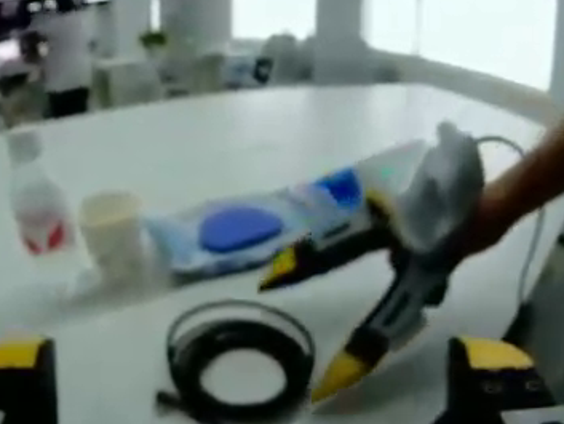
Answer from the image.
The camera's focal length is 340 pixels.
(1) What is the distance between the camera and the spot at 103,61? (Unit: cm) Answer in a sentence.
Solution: In camera coordinates, the spot at 103,61 has a depth of 273.4 centimeters.
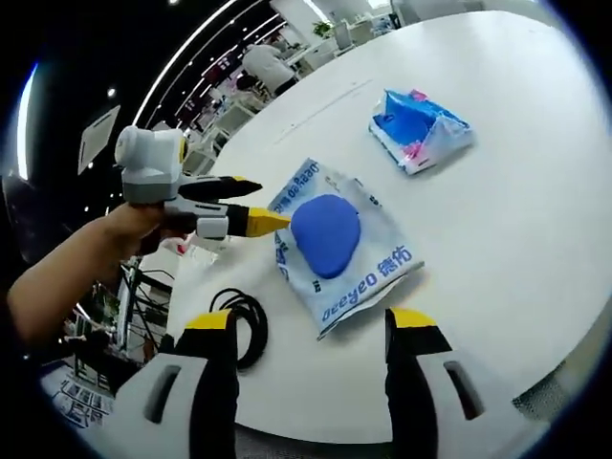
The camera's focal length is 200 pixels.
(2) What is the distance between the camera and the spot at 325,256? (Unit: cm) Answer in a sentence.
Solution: In camera coordinates, the spot at 325,256 has a depth of 19.7 centimeters.
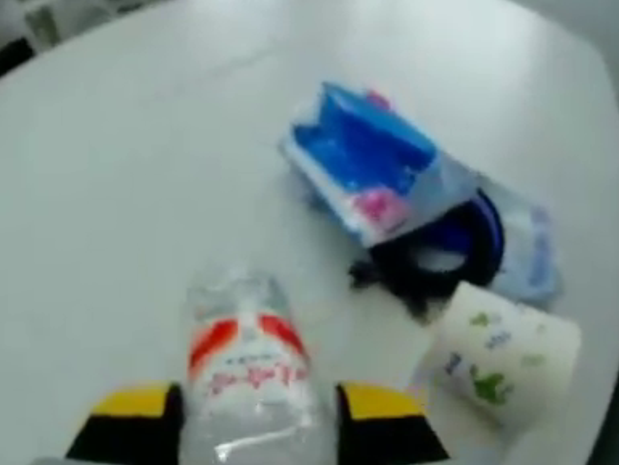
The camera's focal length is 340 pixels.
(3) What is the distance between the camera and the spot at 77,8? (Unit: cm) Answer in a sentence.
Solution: In camera coordinates, the spot at 77,8 has a depth of 186.2 centimeters.
